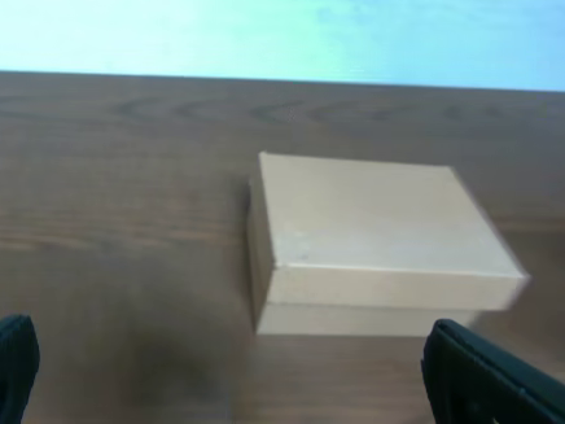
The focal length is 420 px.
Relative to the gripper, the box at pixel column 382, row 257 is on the right.
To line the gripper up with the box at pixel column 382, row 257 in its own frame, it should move 115 mm right and 109 mm down.
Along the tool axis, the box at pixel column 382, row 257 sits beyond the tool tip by 189 mm.
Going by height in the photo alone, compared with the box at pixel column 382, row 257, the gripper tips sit lower.
